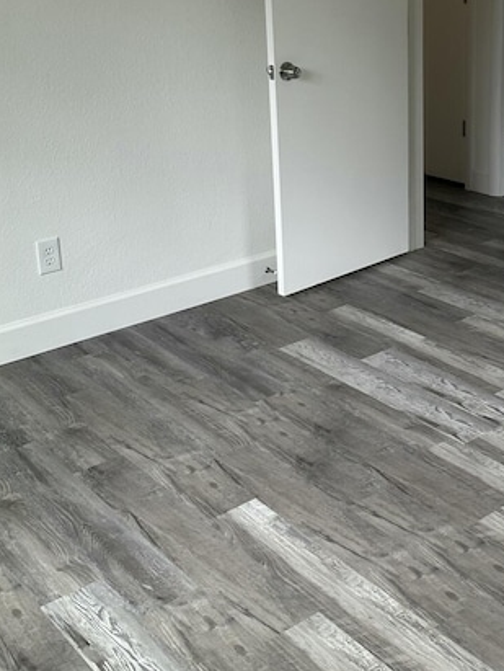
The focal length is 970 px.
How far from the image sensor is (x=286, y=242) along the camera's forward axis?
3867 mm

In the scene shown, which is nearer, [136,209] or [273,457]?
[273,457]

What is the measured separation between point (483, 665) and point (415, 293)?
208cm

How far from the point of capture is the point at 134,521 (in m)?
2.64

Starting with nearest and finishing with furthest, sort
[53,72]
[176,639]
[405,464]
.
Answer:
[176,639]
[405,464]
[53,72]

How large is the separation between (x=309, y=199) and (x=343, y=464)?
1.38 metres

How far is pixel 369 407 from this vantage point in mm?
3109

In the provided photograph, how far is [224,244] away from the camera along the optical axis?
398 centimetres

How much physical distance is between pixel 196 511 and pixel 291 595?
43cm

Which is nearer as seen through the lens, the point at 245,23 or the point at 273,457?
the point at 273,457

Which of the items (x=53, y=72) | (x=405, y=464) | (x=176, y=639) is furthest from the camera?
(x=53, y=72)

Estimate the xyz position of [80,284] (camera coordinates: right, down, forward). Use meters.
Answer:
(-0.62, -0.19, 3.66)

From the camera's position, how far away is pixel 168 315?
3893 mm

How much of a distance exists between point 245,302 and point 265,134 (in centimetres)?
69

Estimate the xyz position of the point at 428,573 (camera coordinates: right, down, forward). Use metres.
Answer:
(0.42, 0.55, 2.35)

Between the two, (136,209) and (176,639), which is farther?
(136,209)

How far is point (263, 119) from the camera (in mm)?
3932

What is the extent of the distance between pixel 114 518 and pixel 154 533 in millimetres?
133

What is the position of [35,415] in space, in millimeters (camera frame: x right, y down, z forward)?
(-673, 240, 3205)

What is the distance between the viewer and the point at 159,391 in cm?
331

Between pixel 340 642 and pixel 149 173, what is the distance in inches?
80.1

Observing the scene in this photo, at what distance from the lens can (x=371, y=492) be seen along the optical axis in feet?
8.78

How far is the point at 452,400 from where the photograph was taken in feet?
10.2
